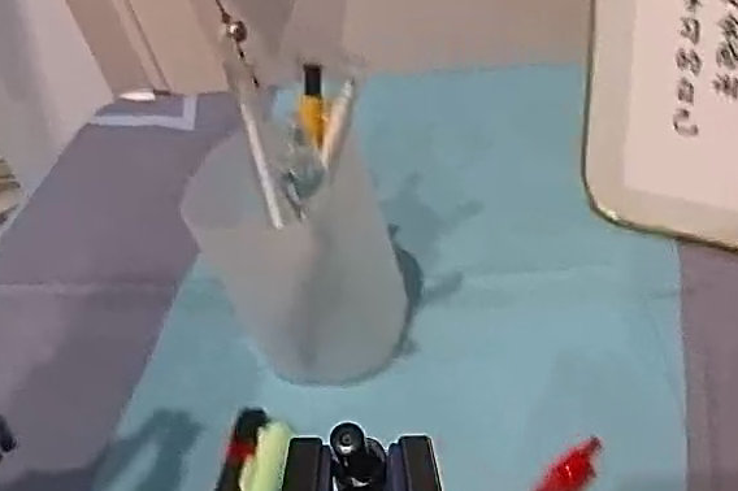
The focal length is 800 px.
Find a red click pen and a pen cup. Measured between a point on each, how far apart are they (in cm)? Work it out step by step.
Red click pen: pixel (573, 470), depth ~ 28.3 cm
Pen cup: pixel (313, 289), depth ~ 30.9 cm
Difference in the image plane ~ 11.8 cm
Depth difference = 30.9 - 28.3 = 2.6 cm
Straight-line distance = sqrt(difference in the image plane**2 + depth difference**2) = sqrt(11.8**2 + 2.6**2) = 12.1 cm
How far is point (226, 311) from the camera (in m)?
0.401
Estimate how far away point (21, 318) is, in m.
0.439
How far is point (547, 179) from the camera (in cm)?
40.8
